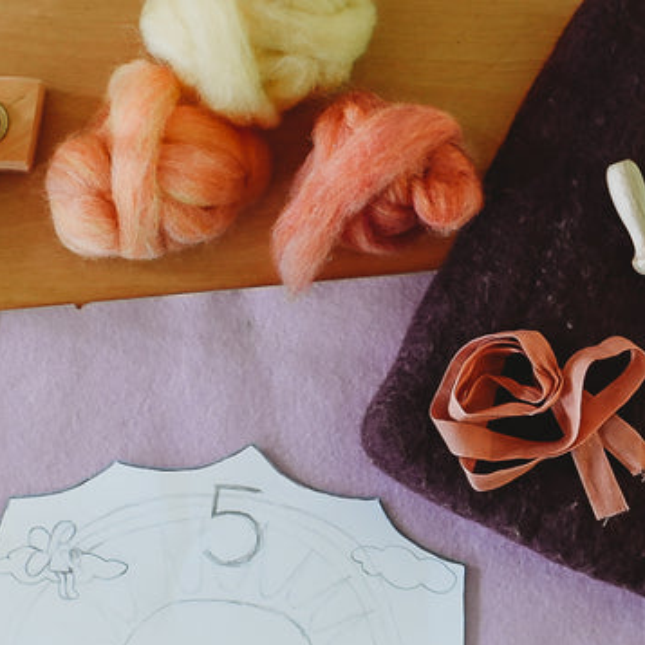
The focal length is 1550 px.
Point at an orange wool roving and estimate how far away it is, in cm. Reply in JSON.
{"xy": [152, 172], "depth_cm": 68.0}
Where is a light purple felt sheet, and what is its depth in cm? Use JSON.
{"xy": [206, 416], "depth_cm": 73.9}
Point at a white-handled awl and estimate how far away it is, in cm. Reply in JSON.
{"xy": [642, 237], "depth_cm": 69.1}
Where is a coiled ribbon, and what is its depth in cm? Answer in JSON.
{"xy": [539, 398], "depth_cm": 69.2}
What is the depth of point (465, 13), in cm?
73.5
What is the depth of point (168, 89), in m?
0.689
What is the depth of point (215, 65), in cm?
67.9
